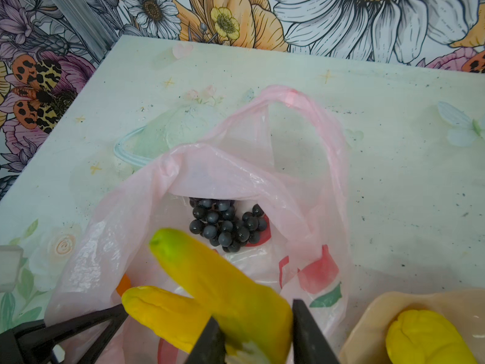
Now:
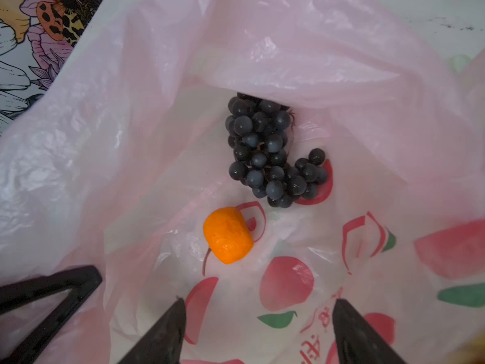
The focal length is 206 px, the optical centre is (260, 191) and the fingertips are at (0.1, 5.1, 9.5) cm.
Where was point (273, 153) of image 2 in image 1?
[223, 211]
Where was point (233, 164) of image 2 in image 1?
[192, 222]
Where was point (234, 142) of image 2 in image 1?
[194, 203]
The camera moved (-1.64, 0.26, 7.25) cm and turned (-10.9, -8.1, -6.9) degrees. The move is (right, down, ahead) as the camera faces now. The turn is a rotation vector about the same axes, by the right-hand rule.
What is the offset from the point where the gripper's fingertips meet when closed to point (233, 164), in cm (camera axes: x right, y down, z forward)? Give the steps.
Same point in image 1: (192, 222)
Lens distortion: small, but non-square pixels can throw off triangulation
Depth ≈ 20.4 cm
Right of the camera ≈ -2.7 cm
Down from the camera ≈ -2.4 cm
From the fingertips = (right, down, depth) - fingertips = (-2.7, -2.4, 20.4) - (0.1, 5.1, 9.5) = (-2.8, -7.5, 10.9) cm
Is that point where the fingertips would close? no
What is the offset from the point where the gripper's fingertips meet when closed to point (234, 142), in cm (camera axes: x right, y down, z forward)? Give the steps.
Same point in image 1: (194, 203)
Lens distortion: small, but non-square pixels can throw off triangulation
Depth ≈ 21.1 cm
Right of the camera ≈ -2.6 cm
Down from the camera ≈ -4.7 cm
From the fingertips = (right, down, depth) - fingertips = (-2.6, -4.7, 21.1) - (0.1, 5.1, 9.5) = (-2.7, -9.8, 11.6) cm
Is that point where the fingertips would close? no
